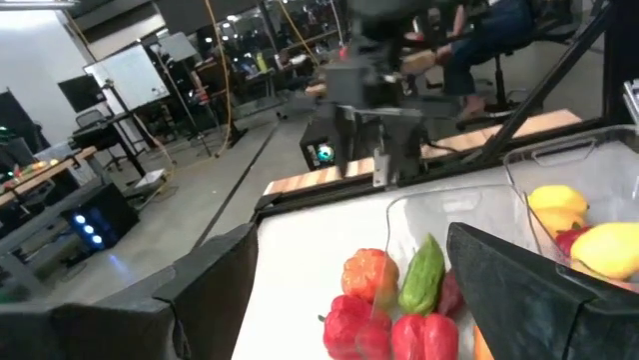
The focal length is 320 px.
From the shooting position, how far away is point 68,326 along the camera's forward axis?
0.038 m

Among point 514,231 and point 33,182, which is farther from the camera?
point 33,182

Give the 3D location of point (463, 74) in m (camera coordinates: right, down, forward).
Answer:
(1.009, -0.777, 2.300)

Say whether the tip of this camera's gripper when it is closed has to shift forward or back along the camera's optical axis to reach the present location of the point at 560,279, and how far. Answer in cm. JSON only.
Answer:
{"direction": "back", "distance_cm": 4.3}

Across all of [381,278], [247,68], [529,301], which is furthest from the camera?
[247,68]

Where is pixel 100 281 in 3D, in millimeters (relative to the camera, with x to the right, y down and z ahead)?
(-1761, 776, 2534)

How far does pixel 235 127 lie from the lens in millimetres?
4801

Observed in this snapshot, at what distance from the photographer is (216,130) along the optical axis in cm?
470.4

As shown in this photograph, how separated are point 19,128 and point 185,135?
1808 millimetres

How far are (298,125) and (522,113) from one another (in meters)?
3.878

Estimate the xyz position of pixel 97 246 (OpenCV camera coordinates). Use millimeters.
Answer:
(-2114, 592, 3004)

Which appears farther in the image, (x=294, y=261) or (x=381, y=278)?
(x=294, y=261)

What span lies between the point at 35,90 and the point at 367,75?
481.5cm

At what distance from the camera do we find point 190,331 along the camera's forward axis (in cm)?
6.5

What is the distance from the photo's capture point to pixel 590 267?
29.0cm

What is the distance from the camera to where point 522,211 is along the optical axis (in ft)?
1.636

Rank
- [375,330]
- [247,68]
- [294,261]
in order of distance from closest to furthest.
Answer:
[375,330] → [294,261] → [247,68]

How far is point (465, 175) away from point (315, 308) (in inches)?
15.27

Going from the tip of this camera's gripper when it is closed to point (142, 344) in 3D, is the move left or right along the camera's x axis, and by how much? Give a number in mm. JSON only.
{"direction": "left", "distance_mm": 38}

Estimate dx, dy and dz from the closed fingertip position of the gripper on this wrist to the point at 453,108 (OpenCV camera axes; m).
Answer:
(0.114, -0.090, 0.197)

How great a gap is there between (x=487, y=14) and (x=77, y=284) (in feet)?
11.200

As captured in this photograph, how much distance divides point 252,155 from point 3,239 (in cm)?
228.3

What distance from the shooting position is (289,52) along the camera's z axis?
3928 mm

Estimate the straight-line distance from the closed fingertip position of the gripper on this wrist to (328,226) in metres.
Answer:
0.541

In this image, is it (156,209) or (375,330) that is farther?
(156,209)

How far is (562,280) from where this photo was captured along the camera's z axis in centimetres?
6.6

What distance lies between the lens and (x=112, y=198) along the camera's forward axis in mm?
3113
